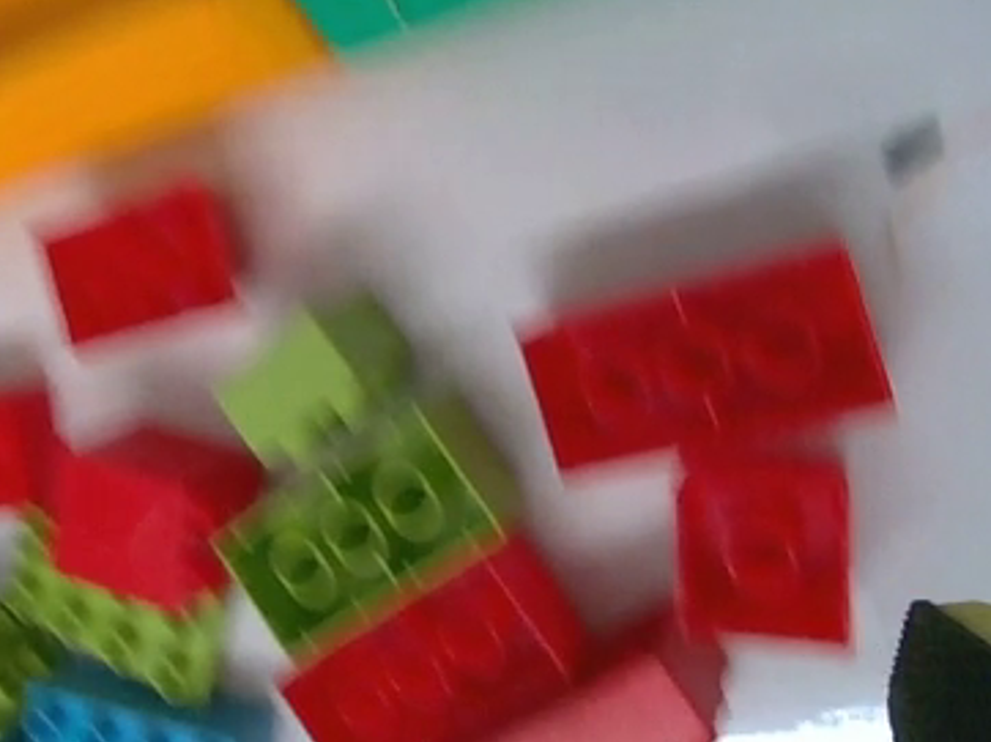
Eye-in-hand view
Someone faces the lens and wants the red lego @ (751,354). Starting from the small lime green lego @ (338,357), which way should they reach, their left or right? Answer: Left
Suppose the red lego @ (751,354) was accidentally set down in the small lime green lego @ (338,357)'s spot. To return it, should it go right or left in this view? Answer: Right
